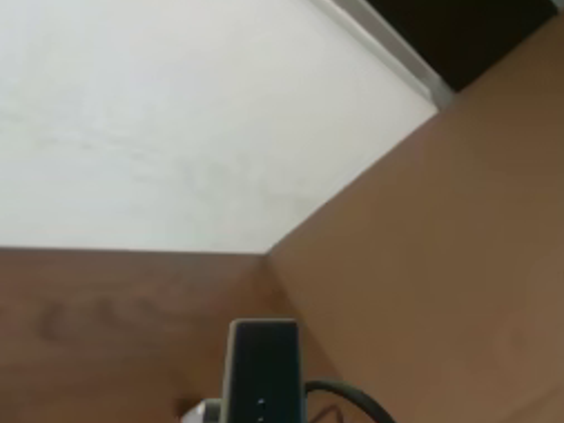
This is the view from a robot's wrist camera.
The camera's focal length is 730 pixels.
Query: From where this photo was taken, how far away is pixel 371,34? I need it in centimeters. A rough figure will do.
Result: 77
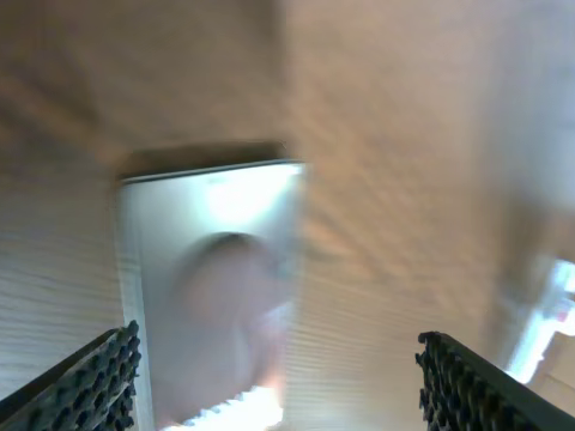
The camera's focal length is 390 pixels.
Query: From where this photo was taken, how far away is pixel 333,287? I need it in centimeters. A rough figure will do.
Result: 25
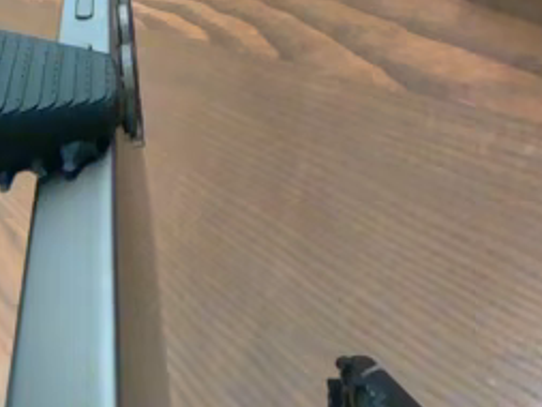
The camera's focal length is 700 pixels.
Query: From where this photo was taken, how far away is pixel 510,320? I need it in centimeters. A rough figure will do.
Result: 23
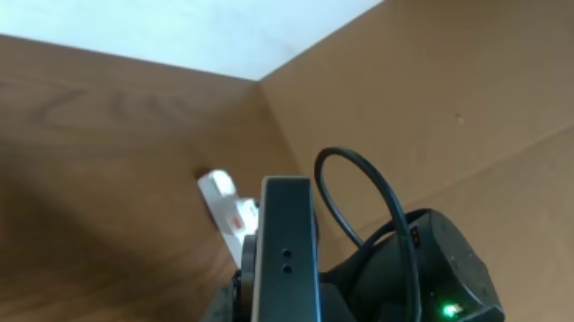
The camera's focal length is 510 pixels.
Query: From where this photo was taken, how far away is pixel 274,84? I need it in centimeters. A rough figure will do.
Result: 118
